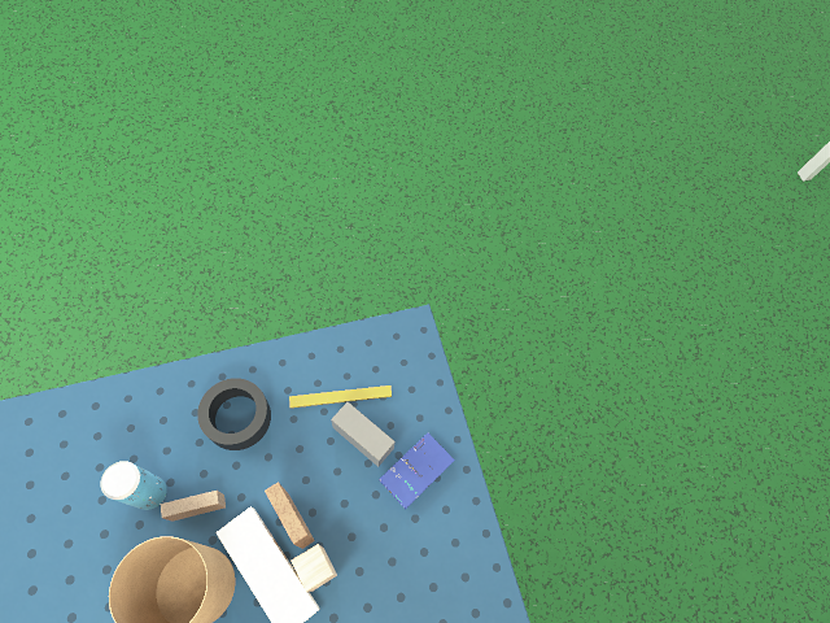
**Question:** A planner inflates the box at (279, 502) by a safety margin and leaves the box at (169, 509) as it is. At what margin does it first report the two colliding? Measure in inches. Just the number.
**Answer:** 3.1

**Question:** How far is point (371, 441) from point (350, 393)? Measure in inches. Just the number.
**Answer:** 4.5

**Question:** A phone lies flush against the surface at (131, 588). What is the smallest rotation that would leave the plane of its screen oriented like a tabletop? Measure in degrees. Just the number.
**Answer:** 89

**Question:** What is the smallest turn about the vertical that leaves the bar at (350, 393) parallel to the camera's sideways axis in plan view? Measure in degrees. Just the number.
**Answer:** 8

